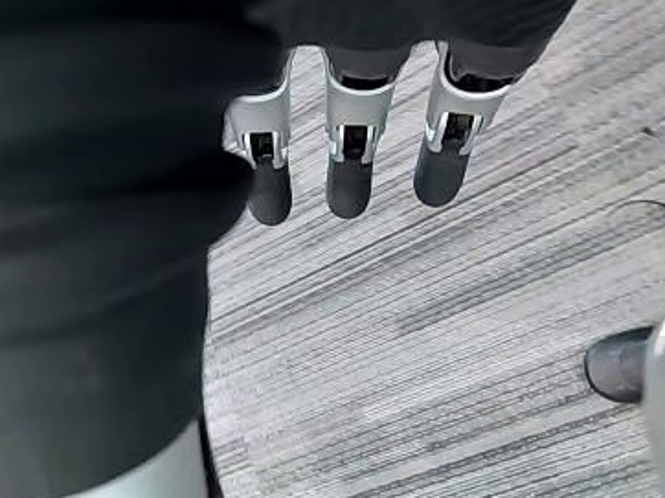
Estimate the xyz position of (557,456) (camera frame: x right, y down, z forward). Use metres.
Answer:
(0.230, 0.214, 0.577)

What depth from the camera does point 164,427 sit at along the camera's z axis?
6.6 centimetres

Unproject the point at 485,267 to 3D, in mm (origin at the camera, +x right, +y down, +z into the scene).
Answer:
(168, 21, 616)

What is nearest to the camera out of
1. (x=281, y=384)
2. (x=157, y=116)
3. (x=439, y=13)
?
(x=157, y=116)

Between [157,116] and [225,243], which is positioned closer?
[157,116]

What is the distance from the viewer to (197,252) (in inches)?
2.55

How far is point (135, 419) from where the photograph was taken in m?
0.062

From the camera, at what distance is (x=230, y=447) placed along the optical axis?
70.3 cm

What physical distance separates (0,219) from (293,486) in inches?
27.07

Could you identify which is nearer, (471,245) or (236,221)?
(236,221)

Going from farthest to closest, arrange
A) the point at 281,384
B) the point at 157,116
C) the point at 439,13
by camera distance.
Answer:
1. the point at 281,384
2. the point at 439,13
3. the point at 157,116

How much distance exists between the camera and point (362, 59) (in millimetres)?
130

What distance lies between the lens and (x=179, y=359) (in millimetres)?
66

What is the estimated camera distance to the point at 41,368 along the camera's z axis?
0.056 m

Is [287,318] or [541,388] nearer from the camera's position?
[541,388]

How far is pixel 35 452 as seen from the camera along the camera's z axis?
6.0 cm

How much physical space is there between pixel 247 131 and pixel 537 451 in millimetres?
549

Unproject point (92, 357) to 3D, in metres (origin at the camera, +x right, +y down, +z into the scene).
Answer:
(-0.025, 0.012, 0.057)

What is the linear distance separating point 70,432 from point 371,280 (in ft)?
1.987

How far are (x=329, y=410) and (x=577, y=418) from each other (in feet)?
0.882

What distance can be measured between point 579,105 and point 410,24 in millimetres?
573

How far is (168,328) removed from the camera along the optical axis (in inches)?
2.51

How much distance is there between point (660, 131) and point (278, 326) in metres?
0.468
